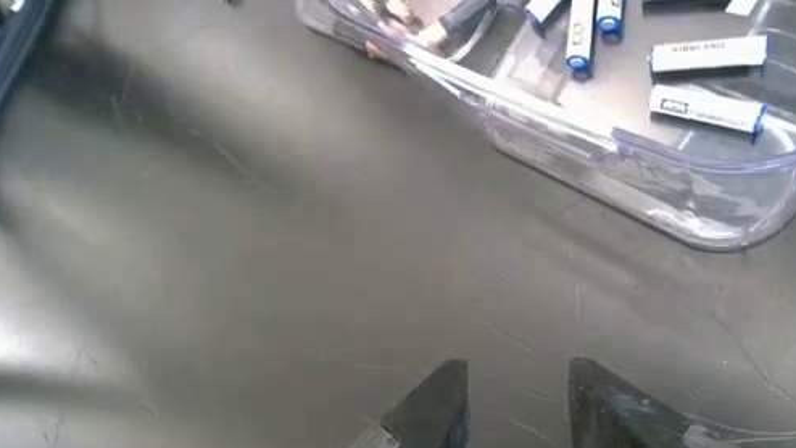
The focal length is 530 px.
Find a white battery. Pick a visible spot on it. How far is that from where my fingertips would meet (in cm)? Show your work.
Where the fingertips would meet: pixel (517, 383), depth: about 10.9 cm
White battery: pixel (688, 103), depth: about 20.9 cm
Ahead = object depth - fingertip depth = 20.9 - 10.9 = 10.0 cm
Right of the fingertips: about 7.9 cm
Down from the fingertips: about -9.5 cm
Straight-line distance = sqrt(ahead^2 + right^2 + down^2) = sqrt(10.0^2 + 7.9^2 + (-9.5)^2) = 15.9 cm
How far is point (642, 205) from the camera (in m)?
0.218
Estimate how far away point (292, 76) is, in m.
0.327
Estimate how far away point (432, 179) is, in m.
0.268
